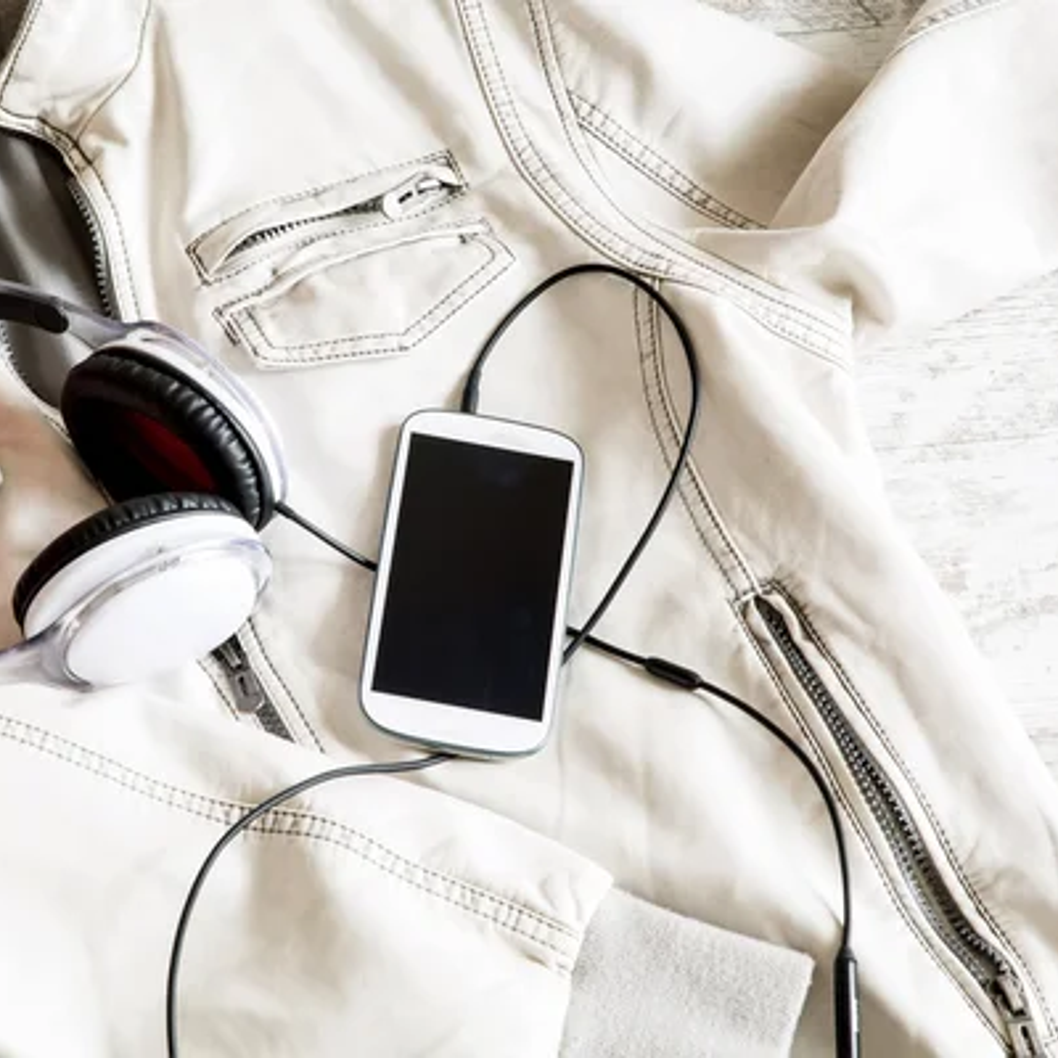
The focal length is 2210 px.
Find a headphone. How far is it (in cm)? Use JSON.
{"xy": [91, 567], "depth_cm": 79.9}
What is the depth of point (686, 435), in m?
0.90
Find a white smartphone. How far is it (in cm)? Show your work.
Pixel: (472, 585)
Edge pixels: (453, 752), (493, 419)
Apparent size = √((493 − 453)² + (752 − 419)²) = 335 px
Real size ≈ 13.7 cm
Distance = focal length × real size ÷ apparent size = 2210 × 13.7 ÷ 335 = 90.4 cm
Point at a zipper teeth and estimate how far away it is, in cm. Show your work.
Pixel: (892, 821)
Edge pixels: (760, 604), (993, 995)
Apparent size = √((993 − 760)² + (995 − 604)²) = 455 px
Real size ≈ 17.5 cm
Distance = focal length × real size ÷ apparent size = 2210 × 17.5 ÷ 455 = 85.0 cm
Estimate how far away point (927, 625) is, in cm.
85.7
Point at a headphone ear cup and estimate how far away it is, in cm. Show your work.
Pixel: (144, 588)
Edge pixels: (25, 630), (260, 546)
Apparent size = √((260 − 25)² + (630 − 546)²) = 250 px
Real size ≈ 9.2 cm
Distance = focal length × real size ÷ apparent size = 2210 × 9.2 ÷ 250 = 81.3 cm
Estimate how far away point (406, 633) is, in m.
0.90
